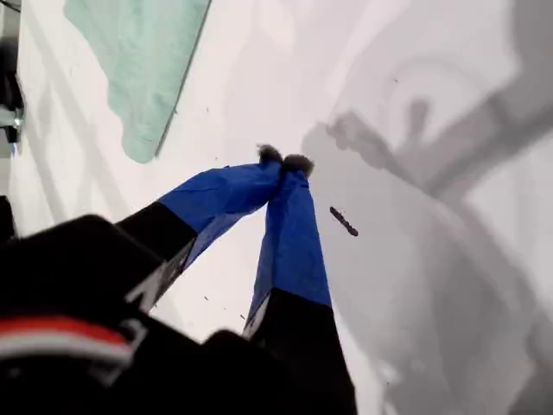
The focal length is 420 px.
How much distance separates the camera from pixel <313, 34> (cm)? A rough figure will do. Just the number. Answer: 19
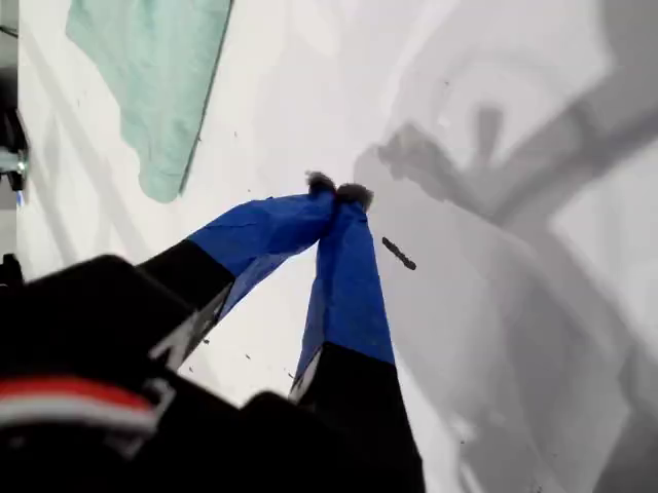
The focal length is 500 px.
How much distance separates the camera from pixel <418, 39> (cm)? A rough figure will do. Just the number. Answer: 18
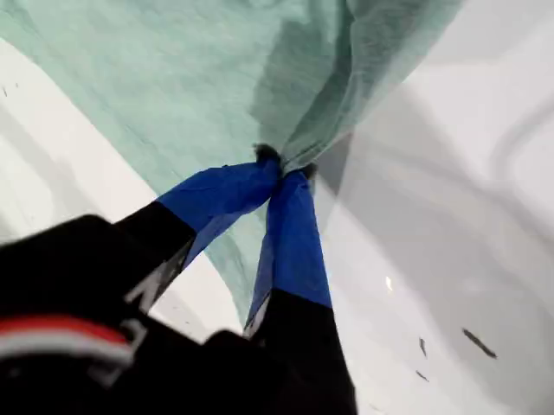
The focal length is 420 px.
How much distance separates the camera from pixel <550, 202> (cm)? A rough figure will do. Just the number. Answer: 17
